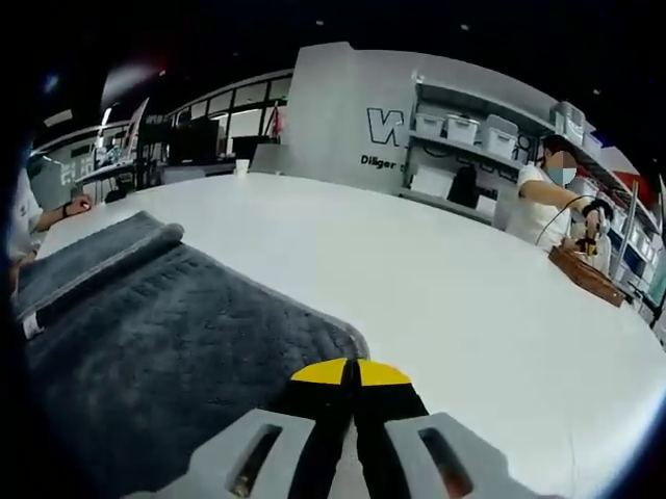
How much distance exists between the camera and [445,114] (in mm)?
1949

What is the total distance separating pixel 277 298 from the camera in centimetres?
18.4

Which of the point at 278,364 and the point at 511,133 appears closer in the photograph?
the point at 278,364

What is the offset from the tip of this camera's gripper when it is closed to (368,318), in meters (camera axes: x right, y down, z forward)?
(0.011, -0.003, 0.060)

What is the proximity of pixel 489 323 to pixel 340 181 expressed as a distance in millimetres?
2790

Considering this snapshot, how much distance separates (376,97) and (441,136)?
3.498ft

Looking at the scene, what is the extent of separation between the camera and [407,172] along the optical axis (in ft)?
7.816

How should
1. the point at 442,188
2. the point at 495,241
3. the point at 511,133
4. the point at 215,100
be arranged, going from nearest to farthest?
1. the point at 495,241
2. the point at 511,133
3. the point at 442,188
4. the point at 215,100

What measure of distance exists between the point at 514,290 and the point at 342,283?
0.938ft

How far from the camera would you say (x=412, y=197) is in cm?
212.6

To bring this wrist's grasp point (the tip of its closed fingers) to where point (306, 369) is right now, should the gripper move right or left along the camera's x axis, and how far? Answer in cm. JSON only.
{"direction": "left", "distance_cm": 2.9}

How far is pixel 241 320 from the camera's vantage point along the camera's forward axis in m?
0.150

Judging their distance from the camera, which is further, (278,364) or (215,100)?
(215,100)

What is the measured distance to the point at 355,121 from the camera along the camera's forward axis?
238.3 centimetres

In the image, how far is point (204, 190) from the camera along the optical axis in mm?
596

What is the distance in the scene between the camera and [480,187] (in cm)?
218.1

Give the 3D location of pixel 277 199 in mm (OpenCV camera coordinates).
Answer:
(-181, -163, 563)

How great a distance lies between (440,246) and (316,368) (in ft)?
1.231

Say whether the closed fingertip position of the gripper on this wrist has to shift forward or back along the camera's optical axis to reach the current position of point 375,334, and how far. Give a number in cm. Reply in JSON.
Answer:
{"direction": "forward", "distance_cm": 4.2}

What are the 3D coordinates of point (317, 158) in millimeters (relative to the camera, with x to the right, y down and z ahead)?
(-327, -1265, 2548)

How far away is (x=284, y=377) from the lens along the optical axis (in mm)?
115

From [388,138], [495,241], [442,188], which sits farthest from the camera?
[388,138]

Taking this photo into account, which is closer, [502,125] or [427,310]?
[427,310]

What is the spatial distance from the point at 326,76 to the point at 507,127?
219.4 centimetres

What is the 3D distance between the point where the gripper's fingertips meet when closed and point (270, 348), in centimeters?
6.1

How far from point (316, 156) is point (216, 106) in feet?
11.031

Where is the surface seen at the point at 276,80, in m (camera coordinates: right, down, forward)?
(-1.218, -3.216, 2.839)
